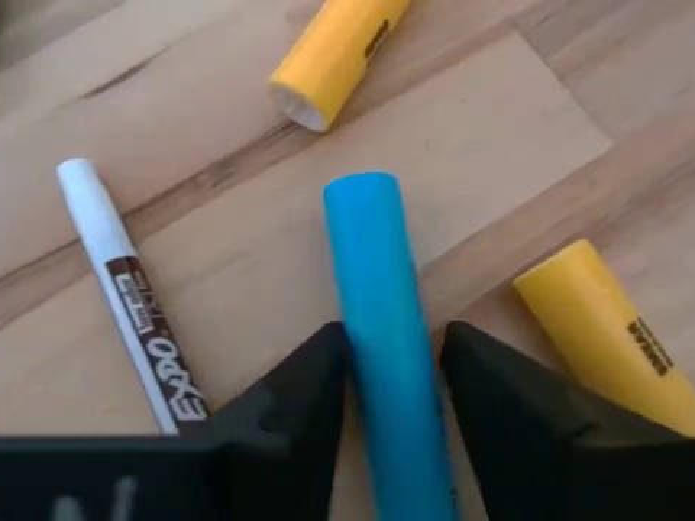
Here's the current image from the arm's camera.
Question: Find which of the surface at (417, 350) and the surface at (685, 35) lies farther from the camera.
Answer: The surface at (685, 35).

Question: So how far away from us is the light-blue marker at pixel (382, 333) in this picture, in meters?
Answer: 0.094 metres.

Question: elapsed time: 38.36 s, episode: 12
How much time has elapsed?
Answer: 38.36 s

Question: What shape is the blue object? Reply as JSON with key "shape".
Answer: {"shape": "cylinder"}

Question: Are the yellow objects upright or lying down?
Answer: The yellow objects are lying down.

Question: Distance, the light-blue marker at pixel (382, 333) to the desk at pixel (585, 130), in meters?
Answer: 0.077 metres.

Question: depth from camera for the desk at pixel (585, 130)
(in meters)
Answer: 0.120 metres.

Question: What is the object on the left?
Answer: A white Expo marker

